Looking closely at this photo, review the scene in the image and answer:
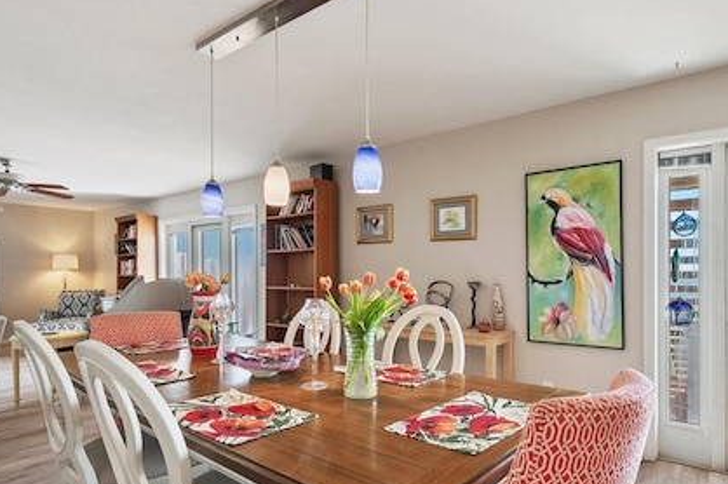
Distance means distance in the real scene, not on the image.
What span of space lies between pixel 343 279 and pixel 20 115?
2.75m

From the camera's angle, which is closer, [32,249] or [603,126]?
[603,126]

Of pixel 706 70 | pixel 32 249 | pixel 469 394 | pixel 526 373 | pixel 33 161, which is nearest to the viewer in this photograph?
pixel 469 394

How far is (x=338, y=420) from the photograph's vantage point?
4.23 ft

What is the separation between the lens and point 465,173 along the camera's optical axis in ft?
11.4

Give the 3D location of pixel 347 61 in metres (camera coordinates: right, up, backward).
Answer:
(-0.08, 0.94, -2.43)

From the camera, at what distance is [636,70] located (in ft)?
8.17

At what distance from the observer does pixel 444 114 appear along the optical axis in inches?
127

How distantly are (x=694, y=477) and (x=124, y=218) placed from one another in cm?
732

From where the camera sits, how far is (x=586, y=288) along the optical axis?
9.24ft

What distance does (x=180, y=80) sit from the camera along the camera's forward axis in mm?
2699

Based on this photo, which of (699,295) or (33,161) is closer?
(699,295)

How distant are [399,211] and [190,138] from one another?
6.04 ft

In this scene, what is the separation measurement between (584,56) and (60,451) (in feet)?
9.85

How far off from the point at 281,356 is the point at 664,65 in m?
2.50

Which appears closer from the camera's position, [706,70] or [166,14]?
[166,14]

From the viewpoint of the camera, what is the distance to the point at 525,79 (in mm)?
2626

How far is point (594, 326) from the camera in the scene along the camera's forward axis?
2.77m

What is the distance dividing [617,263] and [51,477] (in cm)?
360

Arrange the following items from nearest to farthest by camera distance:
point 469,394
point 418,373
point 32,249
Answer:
point 469,394
point 418,373
point 32,249

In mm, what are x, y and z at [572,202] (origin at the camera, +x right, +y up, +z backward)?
(1370, 249, -2901)

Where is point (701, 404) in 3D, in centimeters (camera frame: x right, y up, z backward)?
(198, -96, -249)

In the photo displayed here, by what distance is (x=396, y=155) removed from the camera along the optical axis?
12.9 ft
